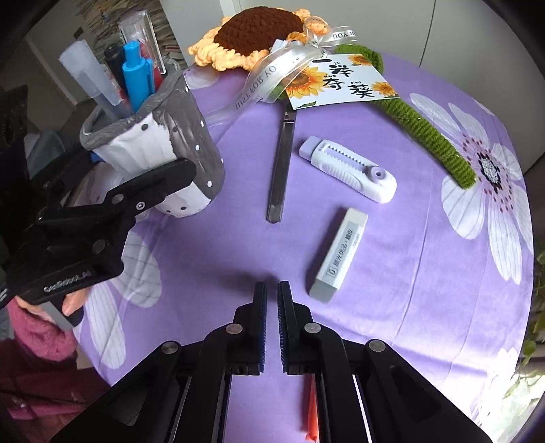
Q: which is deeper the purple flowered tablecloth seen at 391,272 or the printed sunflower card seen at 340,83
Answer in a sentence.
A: Out of the purple flowered tablecloth seen at 391,272 and the printed sunflower card seen at 340,83, the one further from the camera is the printed sunflower card.
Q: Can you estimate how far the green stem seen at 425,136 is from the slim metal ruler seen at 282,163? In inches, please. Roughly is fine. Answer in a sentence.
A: In the real scene, the slim metal ruler seen at 282,163 and the green stem seen at 425,136 are separated by 6 inches, point to point.
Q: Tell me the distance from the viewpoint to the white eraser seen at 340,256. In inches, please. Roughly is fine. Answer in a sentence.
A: The distance from the camera to the white eraser seen at 340,256 is 5 inches.
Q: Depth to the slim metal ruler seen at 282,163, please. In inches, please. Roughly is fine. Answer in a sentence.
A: Seen from the camera, the slim metal ruler seen at 282,163 lies at a depth of 6 inches.
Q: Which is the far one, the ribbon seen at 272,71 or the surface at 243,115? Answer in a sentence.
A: In terms of distance to the camera, between the ribbon seen at 272,71 and the surface at 243,115 the larger belongs to the surface at 243,115.
